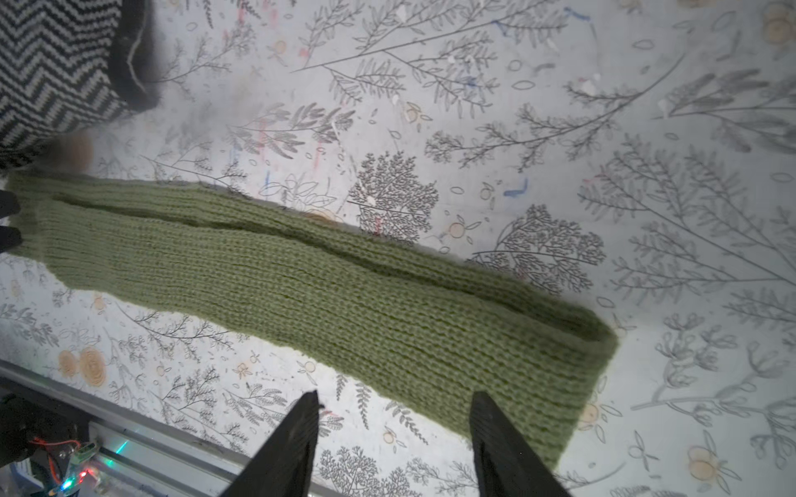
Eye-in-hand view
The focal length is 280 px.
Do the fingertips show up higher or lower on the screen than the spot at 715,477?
Higher
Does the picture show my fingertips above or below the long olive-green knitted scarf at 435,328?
Below
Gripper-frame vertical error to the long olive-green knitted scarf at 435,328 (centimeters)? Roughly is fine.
Down 3 centimeters
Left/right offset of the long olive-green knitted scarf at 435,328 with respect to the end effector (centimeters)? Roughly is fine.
Right 2 centimeters
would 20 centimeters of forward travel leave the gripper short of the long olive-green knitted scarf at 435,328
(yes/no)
No
